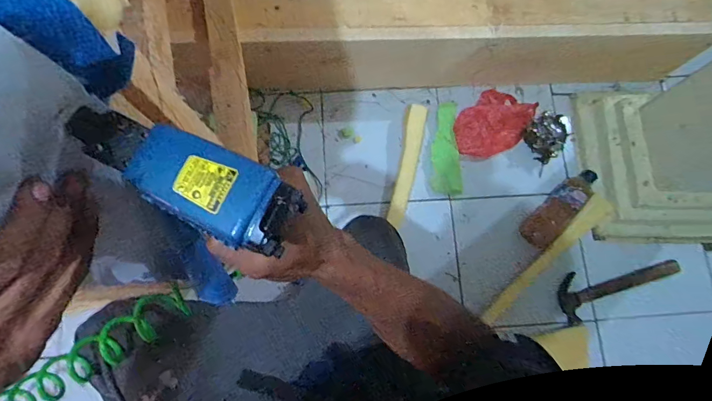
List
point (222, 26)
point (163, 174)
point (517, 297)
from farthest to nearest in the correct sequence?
point (517, 297), point (222, 26), point (163, 174)

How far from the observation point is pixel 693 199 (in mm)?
786

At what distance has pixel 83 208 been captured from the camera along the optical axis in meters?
0.268

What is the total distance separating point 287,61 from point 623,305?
0.910 m

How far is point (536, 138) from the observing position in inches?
36.58

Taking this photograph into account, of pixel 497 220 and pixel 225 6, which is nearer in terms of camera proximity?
pixel 225 6

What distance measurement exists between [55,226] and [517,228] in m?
0.877

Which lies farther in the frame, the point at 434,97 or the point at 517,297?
the point at 434,97

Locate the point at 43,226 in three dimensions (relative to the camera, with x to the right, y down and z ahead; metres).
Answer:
(-0.184, 0.015, 0.238)

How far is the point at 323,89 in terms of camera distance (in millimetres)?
1005

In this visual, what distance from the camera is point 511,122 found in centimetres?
94.7

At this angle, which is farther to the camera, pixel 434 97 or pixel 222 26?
pixel 434 97

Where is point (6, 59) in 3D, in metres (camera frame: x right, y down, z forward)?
(-0.141, -0.057, 0.162)

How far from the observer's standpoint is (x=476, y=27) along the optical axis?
852 millimetres

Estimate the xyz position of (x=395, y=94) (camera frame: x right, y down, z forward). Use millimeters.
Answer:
(98, -268, 1014)

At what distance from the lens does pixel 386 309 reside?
383mm

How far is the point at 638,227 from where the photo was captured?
2.810 feet

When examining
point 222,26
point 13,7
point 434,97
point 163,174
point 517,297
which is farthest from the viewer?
point 434,97

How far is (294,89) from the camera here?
3.262ft

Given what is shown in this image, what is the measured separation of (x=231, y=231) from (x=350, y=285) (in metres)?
0.165

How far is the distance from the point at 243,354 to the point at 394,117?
0.621 m

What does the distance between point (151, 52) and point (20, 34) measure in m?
0.193

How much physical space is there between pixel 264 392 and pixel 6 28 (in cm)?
56.2
